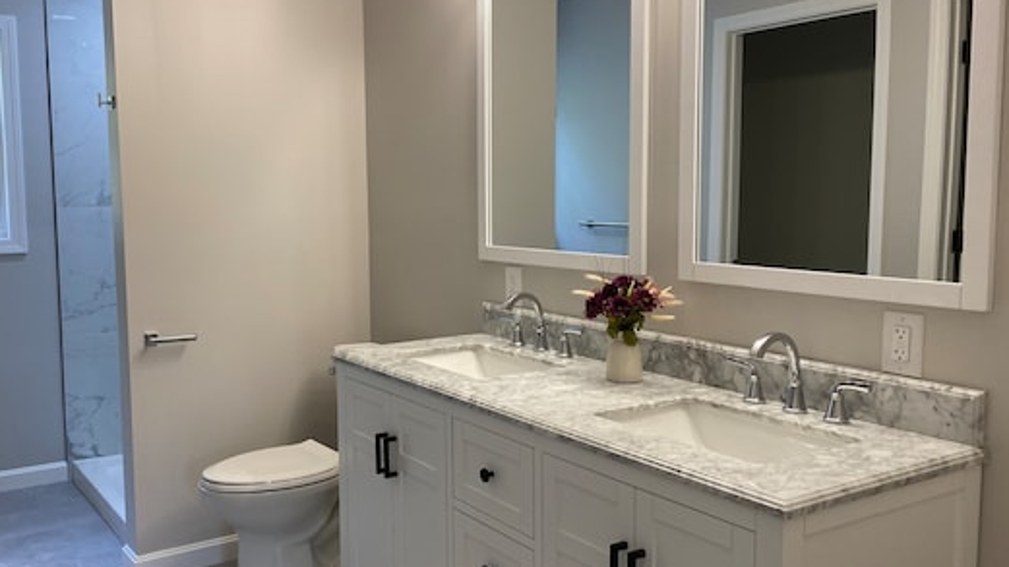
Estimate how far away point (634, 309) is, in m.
2.312
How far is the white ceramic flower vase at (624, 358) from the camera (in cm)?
233.4
